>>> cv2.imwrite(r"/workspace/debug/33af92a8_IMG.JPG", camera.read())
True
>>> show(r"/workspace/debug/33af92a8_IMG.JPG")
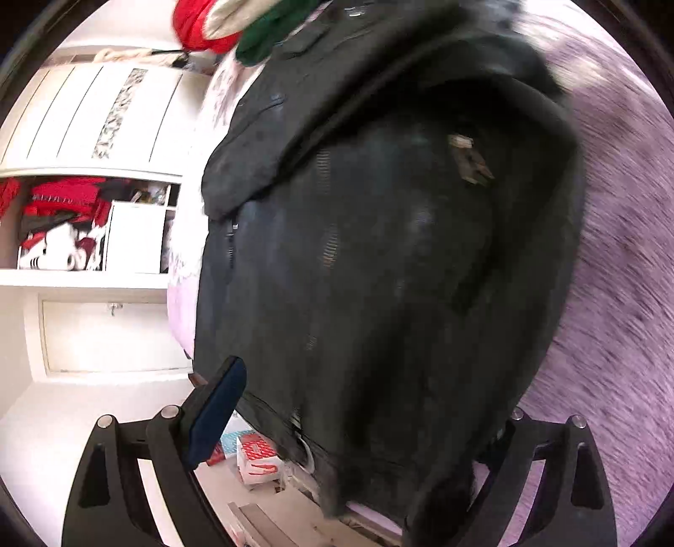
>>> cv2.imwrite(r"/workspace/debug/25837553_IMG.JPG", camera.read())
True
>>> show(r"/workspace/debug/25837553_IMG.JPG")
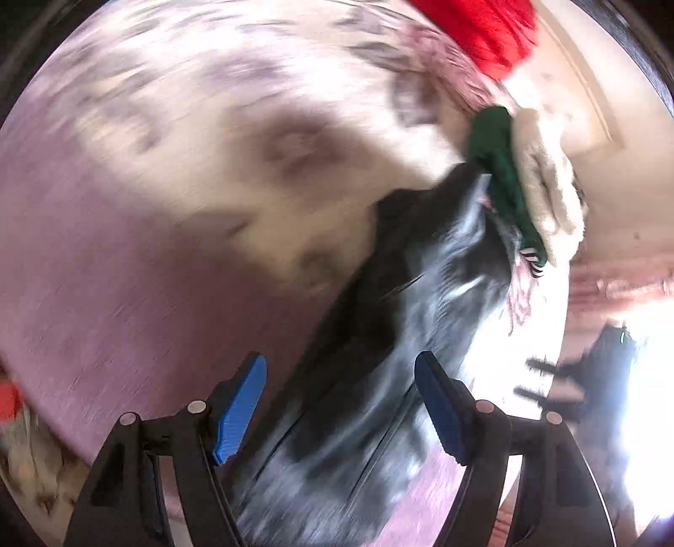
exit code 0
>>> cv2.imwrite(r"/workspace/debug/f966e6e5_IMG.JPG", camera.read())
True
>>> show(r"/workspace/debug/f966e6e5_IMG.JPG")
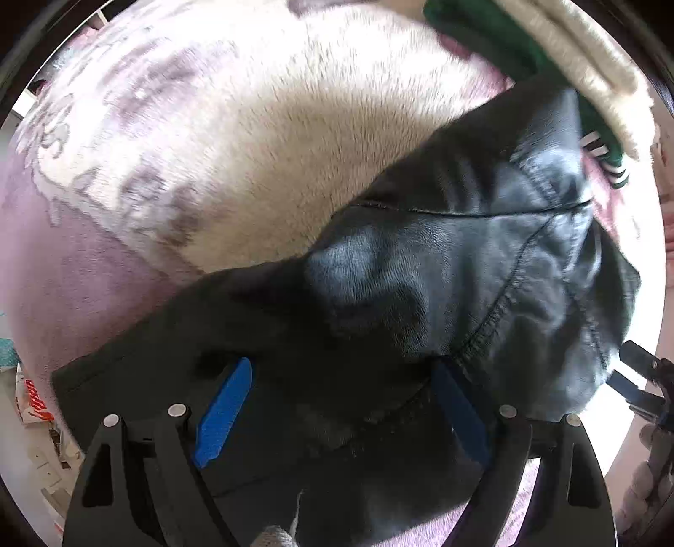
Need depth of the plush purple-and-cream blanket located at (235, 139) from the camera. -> Approx. 151 mm.
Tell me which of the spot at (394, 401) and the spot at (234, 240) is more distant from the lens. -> The spot at (234, 240).
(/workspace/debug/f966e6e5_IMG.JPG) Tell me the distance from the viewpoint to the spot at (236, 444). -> Approx. 108 mm.
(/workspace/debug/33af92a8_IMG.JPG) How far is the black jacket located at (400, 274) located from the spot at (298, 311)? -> Approx. 88 mm.
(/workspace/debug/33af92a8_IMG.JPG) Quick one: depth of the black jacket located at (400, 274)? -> Approx. 146 mm.
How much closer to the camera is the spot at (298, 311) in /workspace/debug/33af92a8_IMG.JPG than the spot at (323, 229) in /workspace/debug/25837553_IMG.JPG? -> 40 mm.
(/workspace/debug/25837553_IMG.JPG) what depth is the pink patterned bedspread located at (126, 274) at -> Approx. 151 mm.
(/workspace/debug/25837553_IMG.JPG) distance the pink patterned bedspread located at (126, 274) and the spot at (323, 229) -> Approx. 178 mm.
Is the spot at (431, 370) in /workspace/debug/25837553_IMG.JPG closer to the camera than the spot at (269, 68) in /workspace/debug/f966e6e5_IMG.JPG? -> Yes.
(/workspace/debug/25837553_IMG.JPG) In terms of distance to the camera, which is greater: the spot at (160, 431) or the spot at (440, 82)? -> The spot at (440, 82).
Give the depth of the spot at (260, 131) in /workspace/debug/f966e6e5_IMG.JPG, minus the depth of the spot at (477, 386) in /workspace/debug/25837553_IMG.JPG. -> -178 mm.
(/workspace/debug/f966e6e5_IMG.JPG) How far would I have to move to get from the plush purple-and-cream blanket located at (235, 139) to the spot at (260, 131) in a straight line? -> Approx. 18 mm.
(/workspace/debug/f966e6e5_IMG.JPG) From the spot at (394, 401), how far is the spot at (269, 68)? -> Approx. 256 mm.
